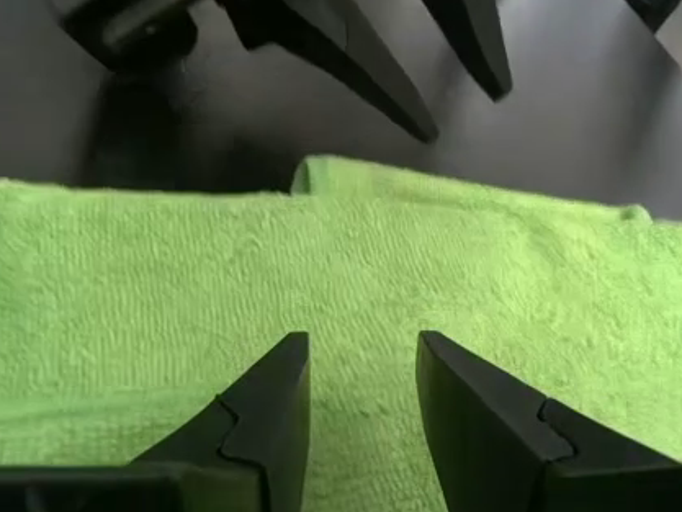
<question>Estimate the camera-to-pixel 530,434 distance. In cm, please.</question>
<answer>From the lens, pixel 530,434 is about 6.5 cm away.</answer>
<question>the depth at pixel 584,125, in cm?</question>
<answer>From where the picture was taken, pixel 584,125 is about 29.0 cm away.</answer>
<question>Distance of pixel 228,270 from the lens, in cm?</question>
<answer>Measured from the camera, pixel 228,270 is 14.4 cm away.</answer>
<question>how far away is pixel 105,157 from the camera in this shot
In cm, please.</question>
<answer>Pixel 105,157 sits 17.7 cm from the camera.</answer>
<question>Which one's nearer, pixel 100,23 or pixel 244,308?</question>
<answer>Of pixel 100,23 and pixel 244,308, the lower depth value goes to pixel 244,308.</answer>
